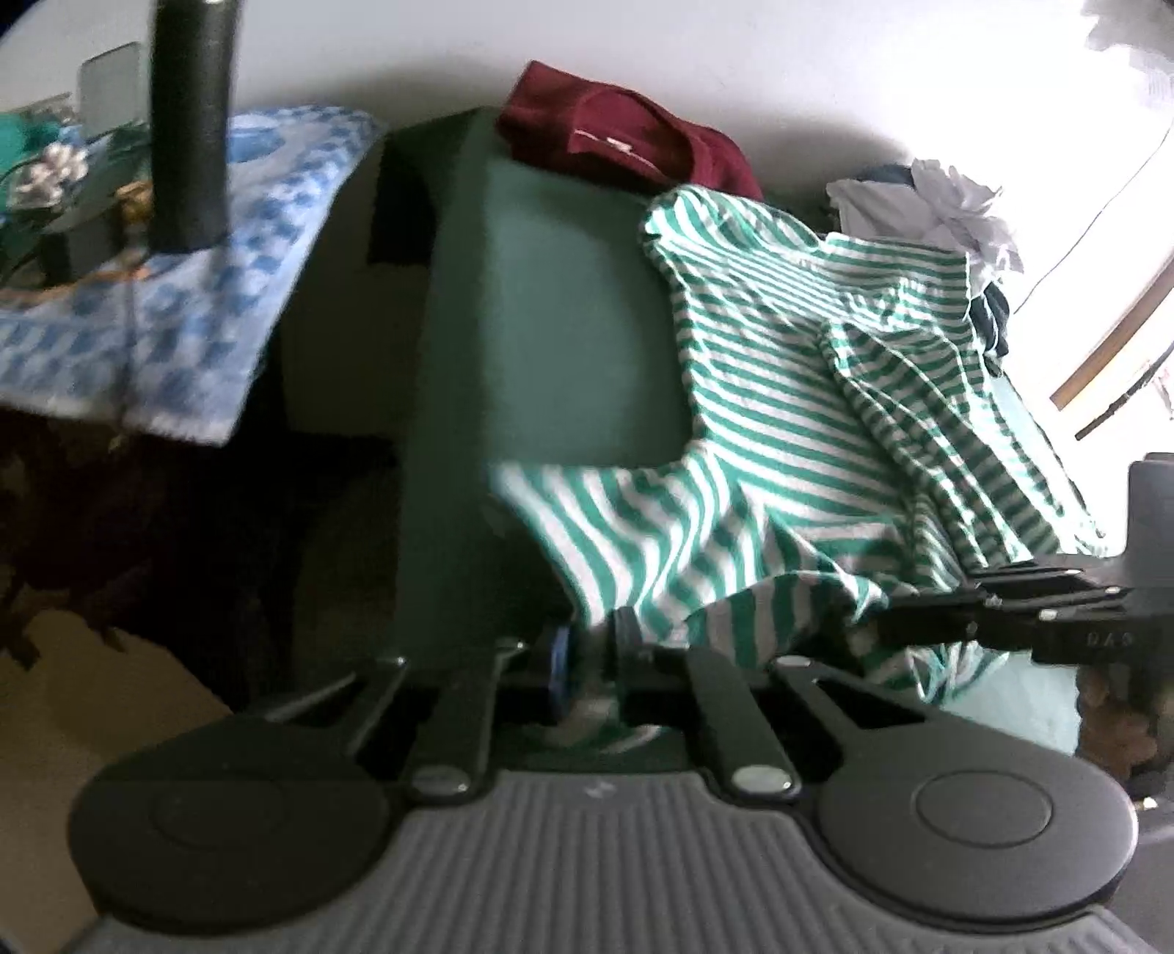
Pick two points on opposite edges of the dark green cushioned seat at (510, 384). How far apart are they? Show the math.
Real span ≈ 14.9 cm
Edges: (417, 385), (681, 384)
Apparent span = sqrt((681 - 417)^2 + (385 - 384)^2) = 264 px
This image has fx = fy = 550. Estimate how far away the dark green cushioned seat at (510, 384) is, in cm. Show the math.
Depth = focal length * real span / apparent span = 550 * 14.9 / 264 = 31.0 cm
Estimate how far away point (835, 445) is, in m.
0.34
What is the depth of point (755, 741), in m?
0.07
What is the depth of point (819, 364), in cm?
39.2
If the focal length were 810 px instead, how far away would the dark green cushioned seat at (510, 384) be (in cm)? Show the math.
Depth = focal length * real span / apparent span = 810 * 14.9 / 264 = 45.7 cm
